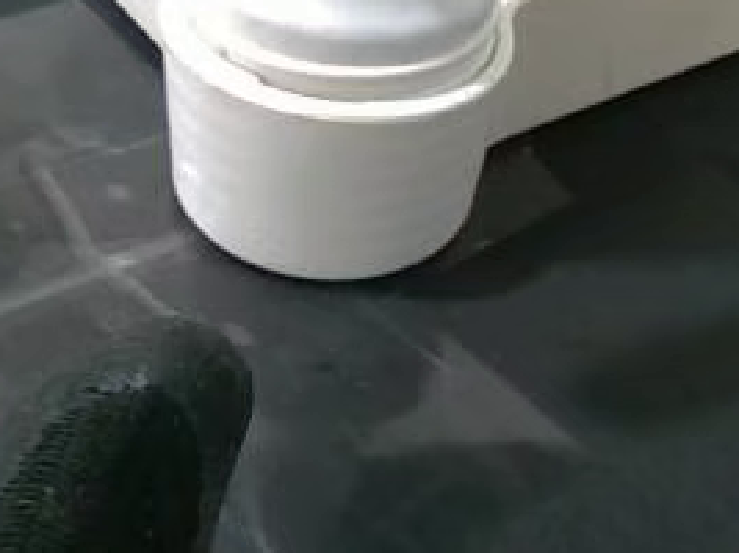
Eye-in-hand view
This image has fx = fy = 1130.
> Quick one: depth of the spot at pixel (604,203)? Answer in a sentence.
Looking through the camera, the spot at pixel (604,203) is about 210 mm away.
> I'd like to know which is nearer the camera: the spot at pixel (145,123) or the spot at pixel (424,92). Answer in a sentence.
Between the spot at pixel (145,123) and the spot at pixel (424,92), the one that comes first in depth is the spot at pixel (424,92).
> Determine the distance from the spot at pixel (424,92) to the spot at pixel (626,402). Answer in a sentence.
The spot at pixel (626,402) lies at a distance from the spot at pixel (424,92) of about 58 mm.
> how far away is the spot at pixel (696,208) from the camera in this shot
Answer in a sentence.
The spot at pixel (696,208) lies at roughly 212 mm from the camera.
